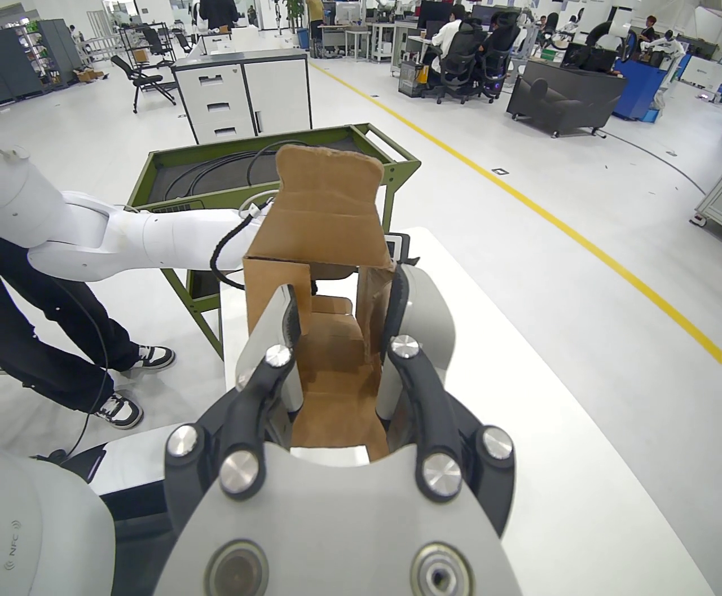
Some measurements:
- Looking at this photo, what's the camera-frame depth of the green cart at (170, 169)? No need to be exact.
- Close to 0.8 m.
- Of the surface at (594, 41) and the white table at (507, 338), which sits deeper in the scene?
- I'd go with the surface at (594, 41).
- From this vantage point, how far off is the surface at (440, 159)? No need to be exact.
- Approximately 2.5 m.
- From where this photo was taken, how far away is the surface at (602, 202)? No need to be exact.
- Close to 2.0 m.
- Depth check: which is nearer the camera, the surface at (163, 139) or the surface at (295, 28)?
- It looks like the surface at (163, 139) is nearer.
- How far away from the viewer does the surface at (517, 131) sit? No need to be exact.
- I'd estimate 3.0 m.
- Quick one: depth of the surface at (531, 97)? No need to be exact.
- The depth is 2.9 m.
